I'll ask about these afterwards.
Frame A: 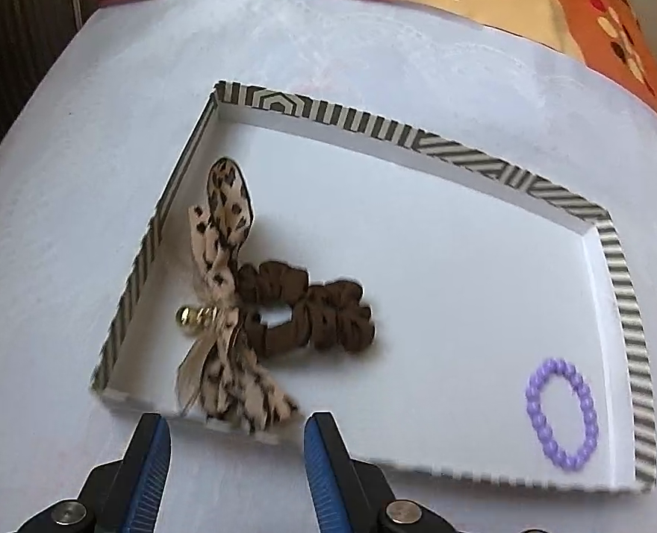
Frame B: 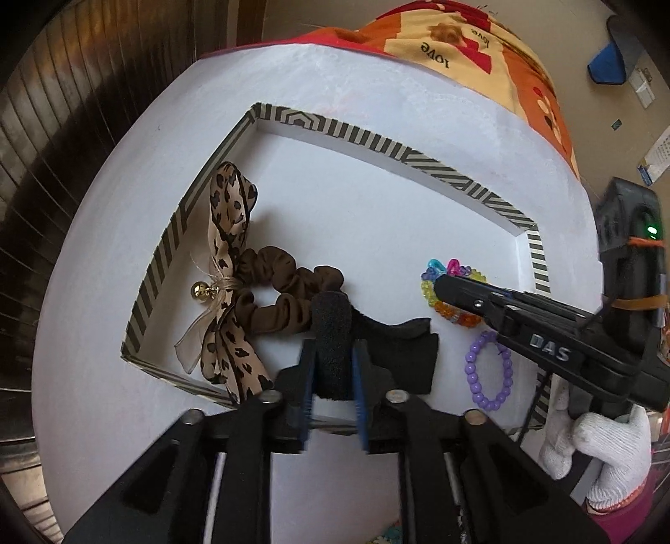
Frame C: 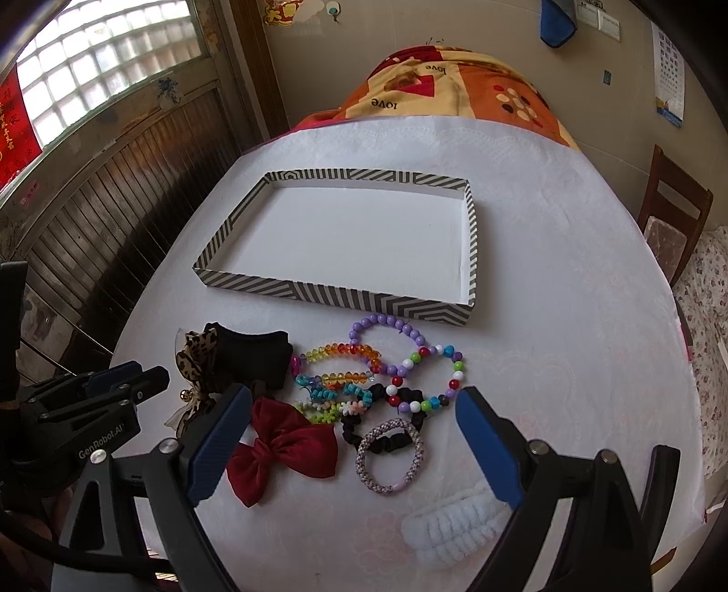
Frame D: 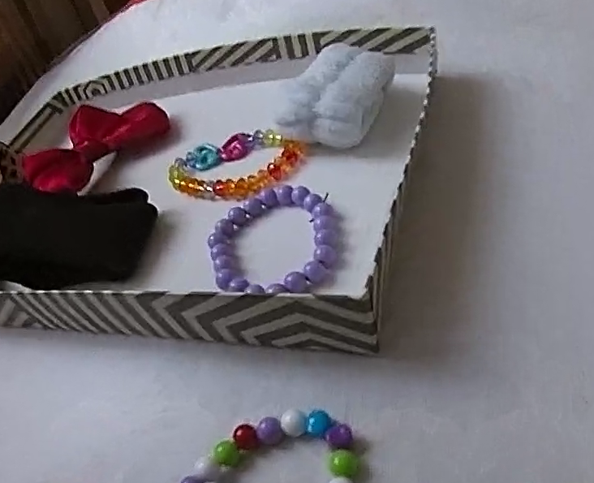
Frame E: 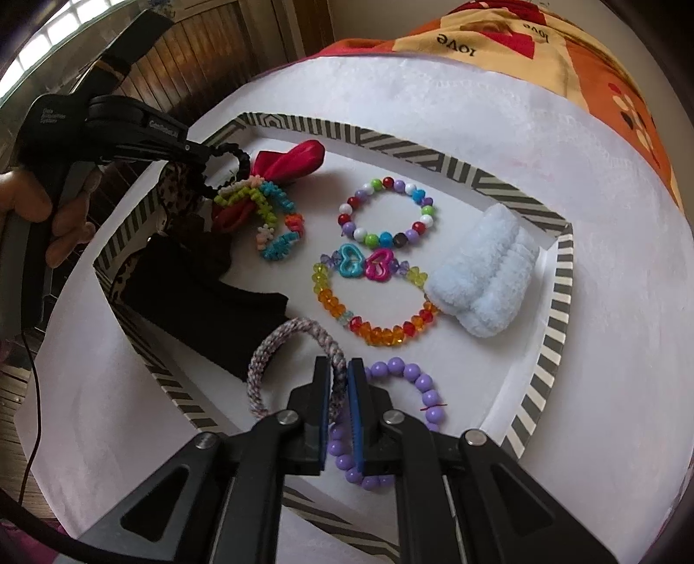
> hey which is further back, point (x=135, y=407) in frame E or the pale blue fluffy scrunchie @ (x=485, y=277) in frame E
point (x=135, y=407) in frame E
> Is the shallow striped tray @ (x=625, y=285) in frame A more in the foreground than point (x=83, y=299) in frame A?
No.
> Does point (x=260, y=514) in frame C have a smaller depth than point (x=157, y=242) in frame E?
No.
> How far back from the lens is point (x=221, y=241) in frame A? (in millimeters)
217
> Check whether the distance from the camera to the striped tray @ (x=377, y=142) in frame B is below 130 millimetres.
No.
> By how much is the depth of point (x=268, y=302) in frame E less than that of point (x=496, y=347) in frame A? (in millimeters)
130
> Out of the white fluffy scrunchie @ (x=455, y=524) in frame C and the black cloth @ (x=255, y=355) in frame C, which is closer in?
white fluffy scrunchie
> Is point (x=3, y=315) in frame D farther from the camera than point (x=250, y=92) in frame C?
No.
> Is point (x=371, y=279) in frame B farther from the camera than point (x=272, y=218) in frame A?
No.
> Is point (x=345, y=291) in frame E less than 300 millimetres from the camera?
Yes.
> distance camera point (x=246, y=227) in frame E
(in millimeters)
196
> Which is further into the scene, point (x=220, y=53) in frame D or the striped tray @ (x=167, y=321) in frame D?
point (x=220, y=53) in frame D
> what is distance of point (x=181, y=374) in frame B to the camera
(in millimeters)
132
